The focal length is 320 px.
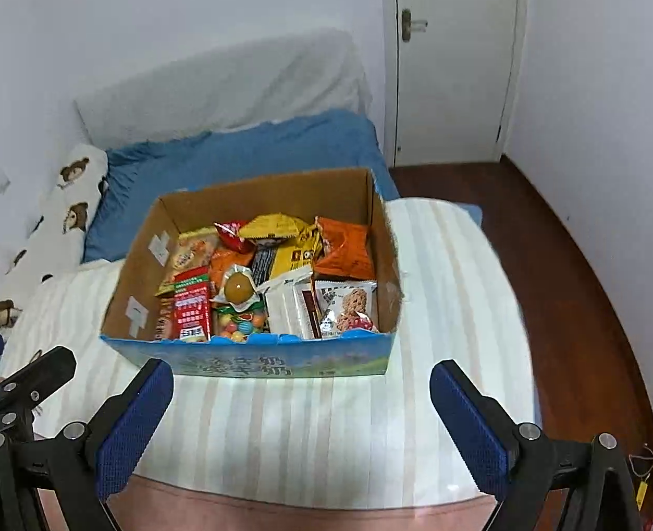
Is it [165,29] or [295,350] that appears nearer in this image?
[295,350]

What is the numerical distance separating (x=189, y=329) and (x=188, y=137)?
1.425 m

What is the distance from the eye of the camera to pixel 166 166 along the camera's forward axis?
1371 millimetres

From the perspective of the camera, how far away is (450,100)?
1.691m

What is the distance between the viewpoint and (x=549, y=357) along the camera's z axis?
1.127m

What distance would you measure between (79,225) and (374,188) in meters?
1.263

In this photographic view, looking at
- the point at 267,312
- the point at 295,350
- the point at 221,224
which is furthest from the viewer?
the point at 221,224

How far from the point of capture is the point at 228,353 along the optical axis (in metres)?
0.310

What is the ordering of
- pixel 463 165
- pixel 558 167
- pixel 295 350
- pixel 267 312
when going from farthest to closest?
pixel 463 165
pixel 558 167
pixel 267 312
pixel 295 350

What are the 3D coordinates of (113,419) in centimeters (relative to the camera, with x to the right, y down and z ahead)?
(-6.0, 4.4, 6.9)

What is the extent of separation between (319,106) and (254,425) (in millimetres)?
1598

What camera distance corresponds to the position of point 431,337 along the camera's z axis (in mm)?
381

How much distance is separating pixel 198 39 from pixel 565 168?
2102 millimetres

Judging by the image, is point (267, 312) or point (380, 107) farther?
point (380, 107)

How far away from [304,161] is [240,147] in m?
0.363

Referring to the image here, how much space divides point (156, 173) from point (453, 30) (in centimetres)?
175.0

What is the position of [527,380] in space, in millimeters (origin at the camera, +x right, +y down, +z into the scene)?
(249, 138, 321)

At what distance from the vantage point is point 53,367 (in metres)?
0.109

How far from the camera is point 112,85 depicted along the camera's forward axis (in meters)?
1.240

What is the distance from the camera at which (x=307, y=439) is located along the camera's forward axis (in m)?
0.326

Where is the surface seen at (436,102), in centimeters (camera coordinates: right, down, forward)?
(68.6, -98.3, 169.6)

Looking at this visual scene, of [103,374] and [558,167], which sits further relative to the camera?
[558,167]

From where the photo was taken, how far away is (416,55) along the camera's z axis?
1.450 meters
